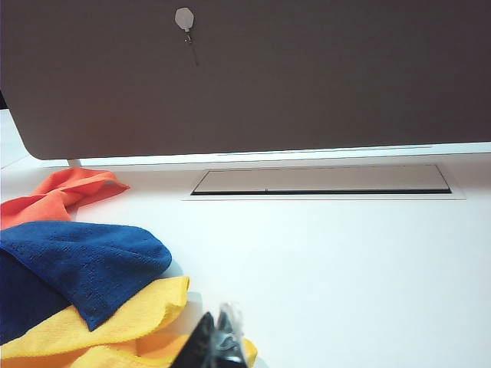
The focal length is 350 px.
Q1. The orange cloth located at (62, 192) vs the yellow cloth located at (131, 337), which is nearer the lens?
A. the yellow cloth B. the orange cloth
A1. A.

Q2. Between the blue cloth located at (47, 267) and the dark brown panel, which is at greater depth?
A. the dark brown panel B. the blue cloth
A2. A.

